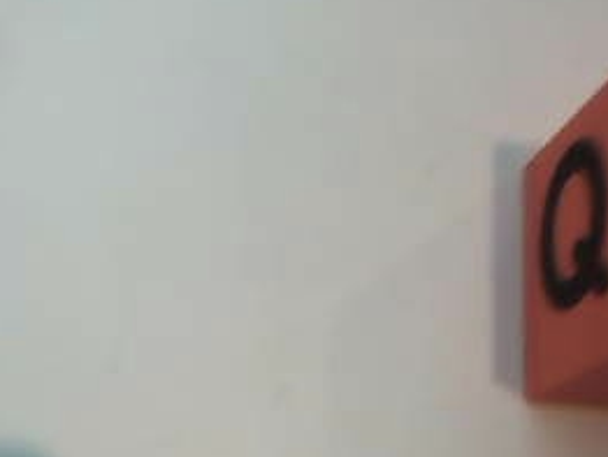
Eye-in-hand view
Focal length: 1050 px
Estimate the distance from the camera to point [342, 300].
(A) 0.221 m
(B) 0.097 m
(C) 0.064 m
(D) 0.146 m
(A)
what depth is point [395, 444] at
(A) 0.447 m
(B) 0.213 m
(B)
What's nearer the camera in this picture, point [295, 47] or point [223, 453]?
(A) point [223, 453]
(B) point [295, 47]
(A)
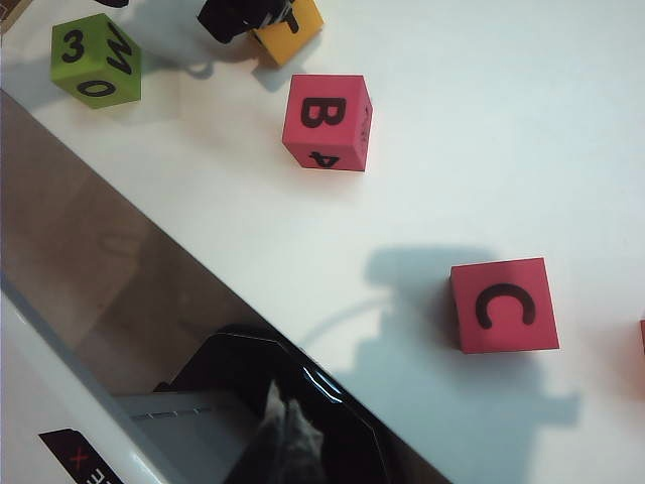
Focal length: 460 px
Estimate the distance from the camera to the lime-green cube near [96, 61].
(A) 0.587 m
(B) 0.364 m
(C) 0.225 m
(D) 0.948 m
(B)
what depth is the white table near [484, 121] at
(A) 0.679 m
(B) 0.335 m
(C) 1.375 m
(B)
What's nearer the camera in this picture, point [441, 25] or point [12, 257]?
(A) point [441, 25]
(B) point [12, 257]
(A)
